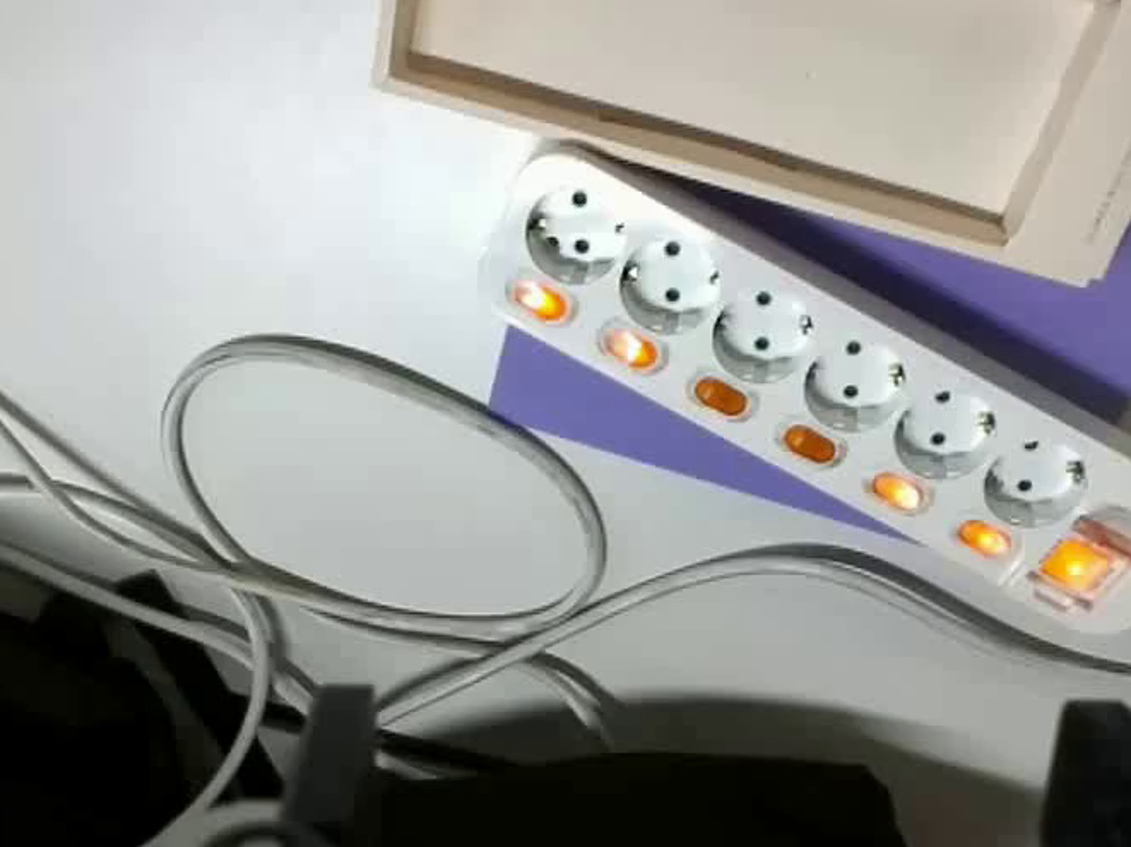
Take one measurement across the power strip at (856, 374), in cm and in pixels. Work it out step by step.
True span ≈ 7.7 cm
Endpoints: (800, 478), (894, 307)
Span in pixels = √((894 - 800)² + (478 - 307)²) = 195 px
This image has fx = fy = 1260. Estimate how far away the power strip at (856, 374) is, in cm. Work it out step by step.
Depth = focal length × true span / span in pixels = 1260 × 7.7 / 195 = 49.8 cm
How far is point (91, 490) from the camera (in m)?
0.646
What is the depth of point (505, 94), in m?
0.495
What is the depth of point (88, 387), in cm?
61.4
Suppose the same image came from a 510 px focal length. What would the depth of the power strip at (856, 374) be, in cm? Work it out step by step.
Depth = focal length × true span / span in pixels = 510 × 7.7 / 195 = 20.1 cm
